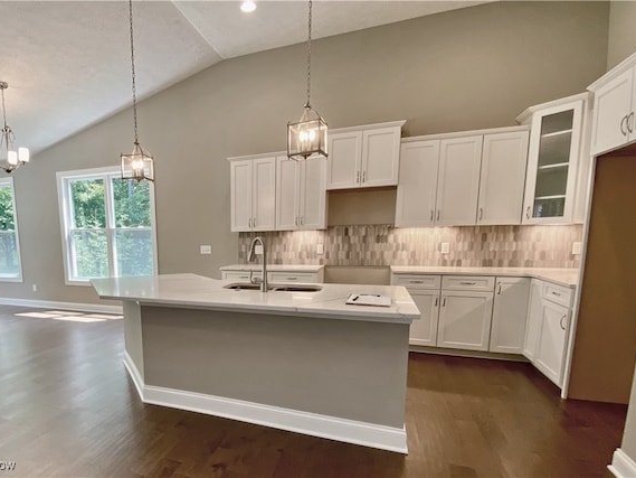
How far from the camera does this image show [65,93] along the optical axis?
362cm

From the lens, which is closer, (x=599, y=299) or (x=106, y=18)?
(x=599, y=299)

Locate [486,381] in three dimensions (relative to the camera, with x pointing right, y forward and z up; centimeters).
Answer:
(149, 247, -126)

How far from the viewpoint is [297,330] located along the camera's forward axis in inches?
68.0

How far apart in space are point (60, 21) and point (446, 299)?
4.83m

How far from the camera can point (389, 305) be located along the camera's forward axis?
1.46 metres

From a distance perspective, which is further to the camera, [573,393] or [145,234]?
[145,234]

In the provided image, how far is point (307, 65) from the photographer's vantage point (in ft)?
11.5

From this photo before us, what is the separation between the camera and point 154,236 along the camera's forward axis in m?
4.31

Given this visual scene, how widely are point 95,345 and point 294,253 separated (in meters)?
2.63

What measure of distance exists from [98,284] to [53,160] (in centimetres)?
437

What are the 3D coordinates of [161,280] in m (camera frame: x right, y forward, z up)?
(-1.36, 2.33, -0.36)

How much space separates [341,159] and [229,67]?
225 cm

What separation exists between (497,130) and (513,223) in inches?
37.6

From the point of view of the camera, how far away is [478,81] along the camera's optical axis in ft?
10.1

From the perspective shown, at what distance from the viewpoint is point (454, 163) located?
9.68 ft

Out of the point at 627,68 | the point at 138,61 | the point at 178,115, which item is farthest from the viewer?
the point at 178,115

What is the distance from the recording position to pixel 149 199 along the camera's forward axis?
14.3 ft

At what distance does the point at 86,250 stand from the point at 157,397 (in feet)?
13.7

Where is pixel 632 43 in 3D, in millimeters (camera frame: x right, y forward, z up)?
(2715, 2448, 1695)

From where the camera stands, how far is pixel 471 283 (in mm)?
2813

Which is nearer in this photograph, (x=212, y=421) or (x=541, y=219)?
(x=212, y=421)

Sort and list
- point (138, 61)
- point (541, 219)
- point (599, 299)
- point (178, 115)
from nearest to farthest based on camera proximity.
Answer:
point (599, 299) → point (541, 219) → point (138, 61) → point (178, 115)
